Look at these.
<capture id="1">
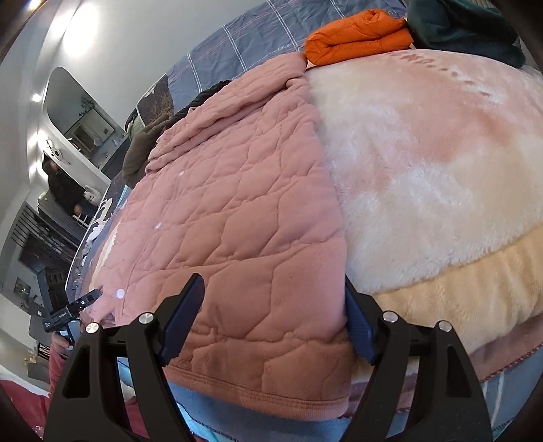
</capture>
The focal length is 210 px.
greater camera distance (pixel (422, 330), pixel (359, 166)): Pixel (359, 166).
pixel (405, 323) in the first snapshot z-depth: 2.5 inches.
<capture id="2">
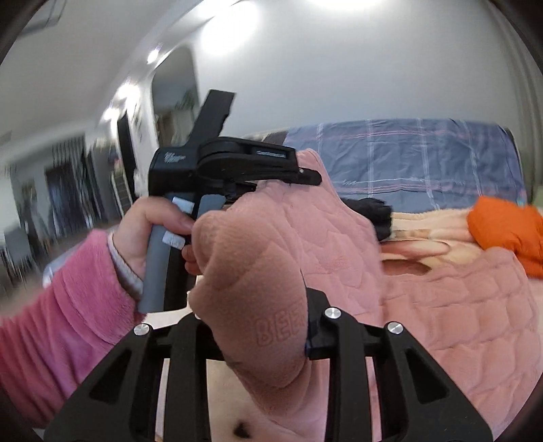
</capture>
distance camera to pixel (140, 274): 5.8 inches.
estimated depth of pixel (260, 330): 2.6 inches.
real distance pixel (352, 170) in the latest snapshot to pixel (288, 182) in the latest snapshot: 37.7 inches.
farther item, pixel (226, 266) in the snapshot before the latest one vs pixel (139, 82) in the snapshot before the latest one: Pixel (139, 82) in the snapshot before the latest one.
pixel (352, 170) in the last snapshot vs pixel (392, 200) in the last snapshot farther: Pixel (352, 170) in the last snapshot.
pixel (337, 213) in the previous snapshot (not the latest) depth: 4.8 inches.
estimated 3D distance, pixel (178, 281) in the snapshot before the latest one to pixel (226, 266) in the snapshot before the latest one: 2.0 inches.
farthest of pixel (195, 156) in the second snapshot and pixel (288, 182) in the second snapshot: Pixel (288, 182) in the second snapshot.
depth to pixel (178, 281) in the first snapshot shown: 6.1 inches.
